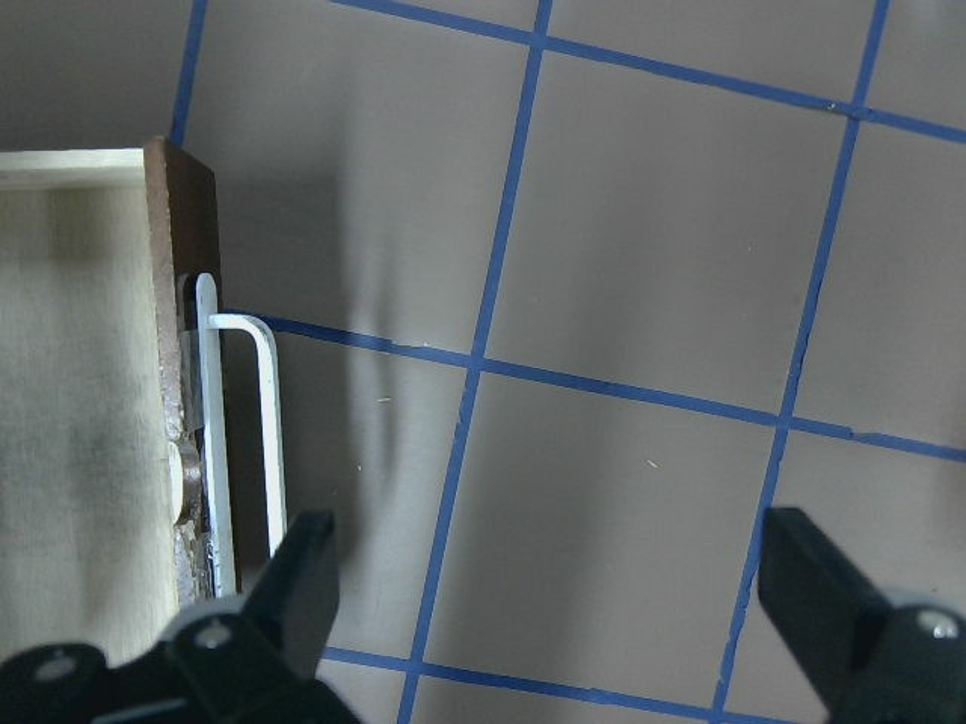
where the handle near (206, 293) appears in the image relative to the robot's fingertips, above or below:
Above.
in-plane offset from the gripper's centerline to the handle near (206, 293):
16.0 cm to the left, then 3.1 cm up.
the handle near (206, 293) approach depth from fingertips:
19.9 cm.
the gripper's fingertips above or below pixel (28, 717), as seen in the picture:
Above.
